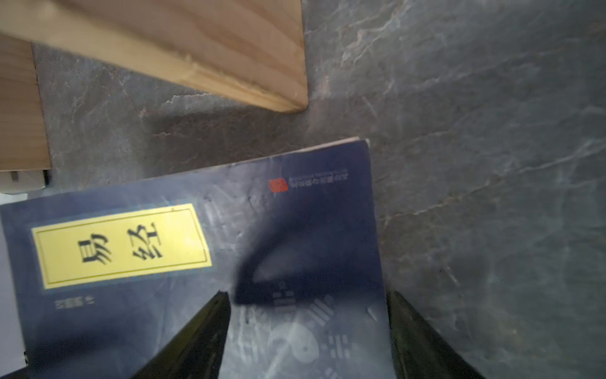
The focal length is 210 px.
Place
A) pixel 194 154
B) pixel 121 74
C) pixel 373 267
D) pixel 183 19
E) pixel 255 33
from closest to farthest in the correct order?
pixel 183 19, pixel 255 33, pixel 373 267, pixel 194 154, pixel 121 74

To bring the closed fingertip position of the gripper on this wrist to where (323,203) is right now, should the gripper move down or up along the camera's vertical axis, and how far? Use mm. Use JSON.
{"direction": "up", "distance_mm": 43}

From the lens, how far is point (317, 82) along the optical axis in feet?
0.329

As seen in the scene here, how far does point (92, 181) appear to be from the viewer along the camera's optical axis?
228mm

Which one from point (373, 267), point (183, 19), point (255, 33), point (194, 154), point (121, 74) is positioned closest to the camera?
point (183, 19)

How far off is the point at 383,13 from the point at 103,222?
0.153 metres

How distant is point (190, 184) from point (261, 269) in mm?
48

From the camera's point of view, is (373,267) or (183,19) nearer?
(183,19)

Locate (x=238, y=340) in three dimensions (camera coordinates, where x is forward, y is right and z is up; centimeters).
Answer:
(10.2, -3.3, -7.1)

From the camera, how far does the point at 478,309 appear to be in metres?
0.082

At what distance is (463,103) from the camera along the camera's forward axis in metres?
0.077

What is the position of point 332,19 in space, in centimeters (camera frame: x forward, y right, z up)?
(9.4, 1.2, 6.8)

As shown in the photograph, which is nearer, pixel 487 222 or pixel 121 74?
pixel 487 222

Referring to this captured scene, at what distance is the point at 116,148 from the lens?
196mm

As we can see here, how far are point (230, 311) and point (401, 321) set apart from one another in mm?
73

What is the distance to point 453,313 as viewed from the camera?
86 millimetres

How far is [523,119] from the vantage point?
0.232 ft

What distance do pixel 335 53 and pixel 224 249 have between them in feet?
0.316

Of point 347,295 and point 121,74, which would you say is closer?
point 347,295

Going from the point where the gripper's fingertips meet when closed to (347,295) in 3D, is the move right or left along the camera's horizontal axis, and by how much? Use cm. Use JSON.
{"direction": "right", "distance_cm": 1.9}

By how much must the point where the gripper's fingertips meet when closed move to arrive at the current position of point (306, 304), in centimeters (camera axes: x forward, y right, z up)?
(0.0, 0.1, 0.0)

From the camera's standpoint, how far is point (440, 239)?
0.279 ft

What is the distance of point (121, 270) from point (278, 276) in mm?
79

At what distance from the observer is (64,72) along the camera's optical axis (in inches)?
9.18

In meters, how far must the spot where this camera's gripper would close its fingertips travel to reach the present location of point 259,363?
0.039

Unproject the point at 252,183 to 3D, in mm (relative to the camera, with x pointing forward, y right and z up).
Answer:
(90, -23, 0)

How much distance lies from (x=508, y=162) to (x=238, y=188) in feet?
0.332
